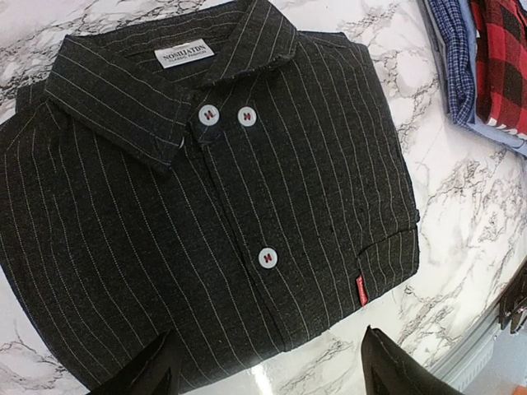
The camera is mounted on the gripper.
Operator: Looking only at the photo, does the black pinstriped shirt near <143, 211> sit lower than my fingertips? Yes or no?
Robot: No.
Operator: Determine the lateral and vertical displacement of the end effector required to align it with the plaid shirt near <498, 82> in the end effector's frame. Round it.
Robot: Go 24 cm to the right and 12 cm up.
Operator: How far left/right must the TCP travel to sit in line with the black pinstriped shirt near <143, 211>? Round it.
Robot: Looks like 6 cm to the left.
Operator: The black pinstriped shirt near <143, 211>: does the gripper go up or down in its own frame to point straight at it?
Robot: It's up in the gripper's frame.
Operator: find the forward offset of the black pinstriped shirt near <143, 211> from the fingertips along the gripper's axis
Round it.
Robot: Approximately 5 cm.
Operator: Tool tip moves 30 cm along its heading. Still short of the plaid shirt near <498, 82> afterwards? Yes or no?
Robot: No
